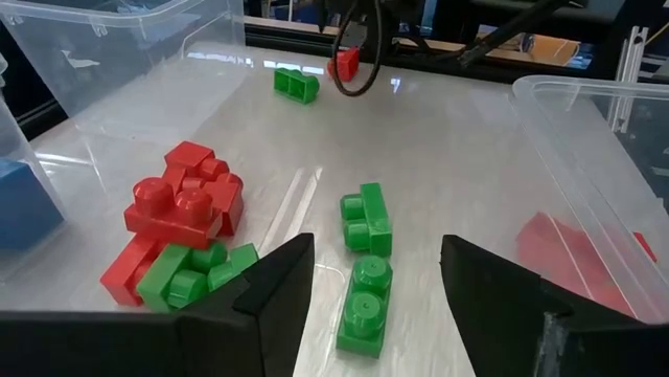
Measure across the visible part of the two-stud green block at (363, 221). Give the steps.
True size ≈ 4.0 cm
Edges: (343, 224), (388, 219)
Size in pixels = sqrt((388 - 343)^2 + (224 - 219)^2) = 45 px
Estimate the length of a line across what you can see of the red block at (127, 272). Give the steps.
True size ≈ 5.1 cm
Edges: (117, 300), (143, 234)
Size in pixels = sqrt((143 - 117)^2 + (300 - 234)^2) = 71 px
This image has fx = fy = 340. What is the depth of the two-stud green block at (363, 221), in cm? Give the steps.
Distance = focal length * true size / size in pixels = 340 * 4.0 / 45 = 30.2 cm
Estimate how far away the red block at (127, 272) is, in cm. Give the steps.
Distance = focal length * true size / size in pixels = 340 * 5.1 / 71 = 24.4 cm
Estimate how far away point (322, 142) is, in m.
0.432
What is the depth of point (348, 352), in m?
0.241
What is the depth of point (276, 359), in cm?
6.9
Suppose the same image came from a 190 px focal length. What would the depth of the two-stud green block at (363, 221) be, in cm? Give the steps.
Distance = focal length * true size / size in pixels = 190 * 4.0 / 45 = 16.9 cm
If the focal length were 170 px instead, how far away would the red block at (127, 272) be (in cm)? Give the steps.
Distance = focal length * true size / size in pixels = 170 * 5.1 / 71 = 12.2 cm
